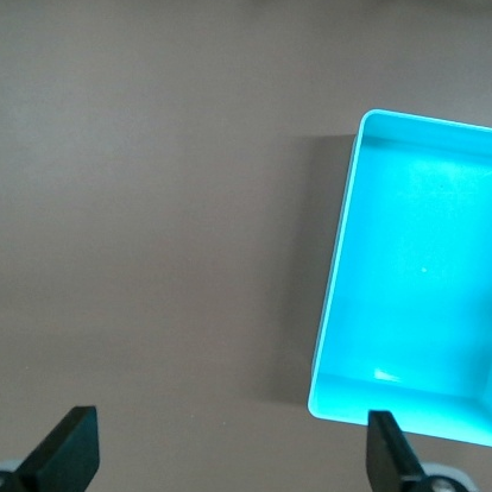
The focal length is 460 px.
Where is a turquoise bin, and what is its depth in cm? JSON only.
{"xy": [466, 220], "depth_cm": 55.2}
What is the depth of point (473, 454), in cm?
59.0
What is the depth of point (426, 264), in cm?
56.1
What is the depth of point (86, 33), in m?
0.54
